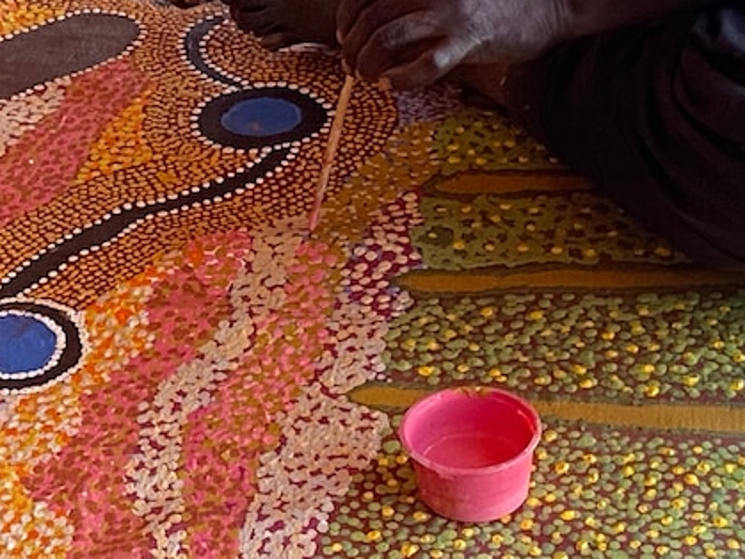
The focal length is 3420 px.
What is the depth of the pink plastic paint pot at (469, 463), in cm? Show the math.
Edge pixels: (398, 434), (541, 434)
Real size ~ 7.1 cm
Apparent size = 541 - 398 = 143 px
Distance = focal length * real size / apparent size = 3420 * 7.1 / 143 = 169.8 cm
